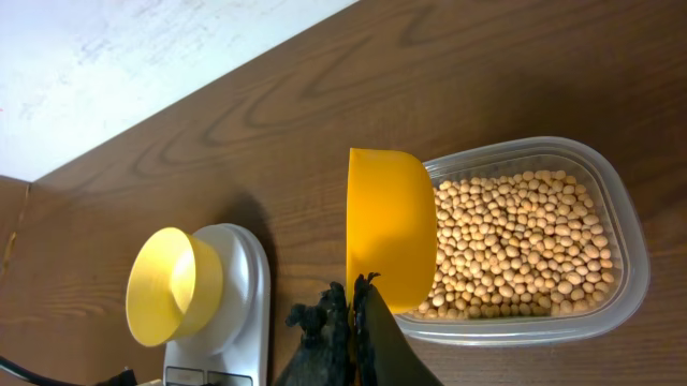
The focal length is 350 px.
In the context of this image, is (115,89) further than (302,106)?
Yes

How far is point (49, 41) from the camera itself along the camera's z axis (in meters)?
0.475

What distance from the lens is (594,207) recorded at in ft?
0.686

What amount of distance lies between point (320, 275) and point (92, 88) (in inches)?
20.05

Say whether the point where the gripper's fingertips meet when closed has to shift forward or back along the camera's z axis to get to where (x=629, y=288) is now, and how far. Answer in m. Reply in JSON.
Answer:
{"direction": "forward", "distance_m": 0.079}

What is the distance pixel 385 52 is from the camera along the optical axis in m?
0.398

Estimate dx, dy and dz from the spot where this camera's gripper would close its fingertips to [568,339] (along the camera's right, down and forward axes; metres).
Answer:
(0.119, 0.043, 0.086)

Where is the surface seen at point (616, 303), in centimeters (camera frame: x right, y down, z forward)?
(14.0, 5.7, 17.4)

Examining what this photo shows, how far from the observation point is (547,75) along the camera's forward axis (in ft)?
0.963

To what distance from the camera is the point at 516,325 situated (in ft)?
0.639

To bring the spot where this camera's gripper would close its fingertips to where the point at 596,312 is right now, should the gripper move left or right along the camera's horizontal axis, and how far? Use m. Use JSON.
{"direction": "right", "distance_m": 0.133}

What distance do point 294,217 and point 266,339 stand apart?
0.131m

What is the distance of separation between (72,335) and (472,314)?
67.4 centimetres

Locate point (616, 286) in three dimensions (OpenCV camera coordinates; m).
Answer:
(0.145, 0.050, 0.181)

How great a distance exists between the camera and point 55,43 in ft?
1.567

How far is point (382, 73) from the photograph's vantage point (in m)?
0.390

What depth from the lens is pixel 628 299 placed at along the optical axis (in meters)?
0.173

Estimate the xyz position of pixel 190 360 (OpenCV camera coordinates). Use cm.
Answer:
(-16.8, 19.0, 38.7)

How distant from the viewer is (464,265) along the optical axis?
235mm

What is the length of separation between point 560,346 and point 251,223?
0.331m

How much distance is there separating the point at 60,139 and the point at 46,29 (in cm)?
33.1

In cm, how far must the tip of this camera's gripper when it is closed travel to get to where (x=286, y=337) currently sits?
29.2

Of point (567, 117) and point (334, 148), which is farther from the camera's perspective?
point (334, 148)

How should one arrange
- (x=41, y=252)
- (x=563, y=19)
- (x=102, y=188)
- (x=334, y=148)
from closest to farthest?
(x=563, y=19)
(x=334, y=148)
(x=102, y=188)
(x=41, y=252)

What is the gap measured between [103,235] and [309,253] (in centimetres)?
47.1

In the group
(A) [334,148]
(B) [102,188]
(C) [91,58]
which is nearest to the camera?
(A) [334,148]

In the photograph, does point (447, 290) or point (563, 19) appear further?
point (563, 19)
